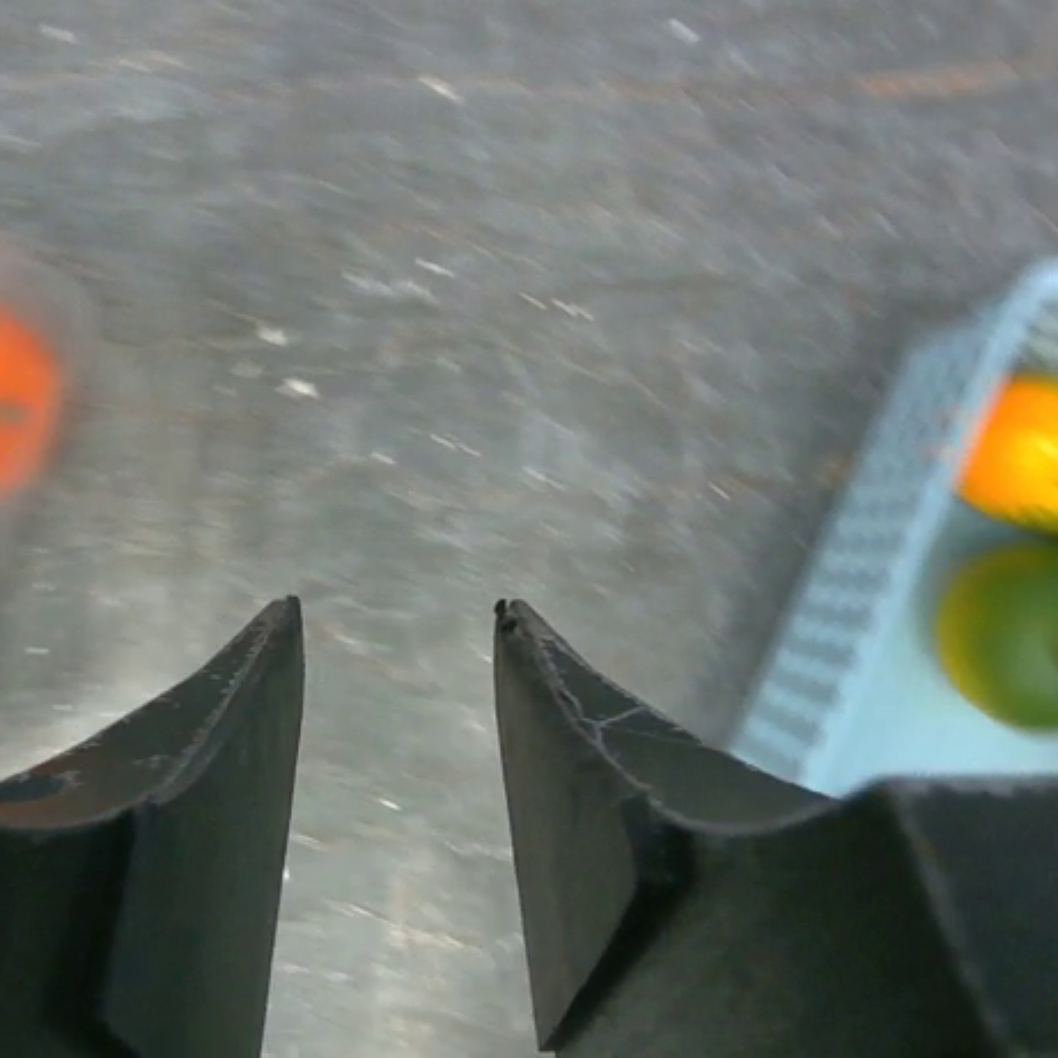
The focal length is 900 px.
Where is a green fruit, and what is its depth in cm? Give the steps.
Position in the image: (1038, 632)
Edge pixels: (1039, 542), (1039, 728)
Size in pixels = 728 − 542 = 186 px
Physical size ≈ 7.1 cm
Distance = focal length × physical size / size in pixels = 900 × 7.1 / 186 = 34.4 cm
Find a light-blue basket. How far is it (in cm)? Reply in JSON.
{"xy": [829, 737], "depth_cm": 30.2}
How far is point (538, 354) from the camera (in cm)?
38.1
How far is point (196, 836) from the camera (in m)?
0.073
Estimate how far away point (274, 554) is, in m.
0.376
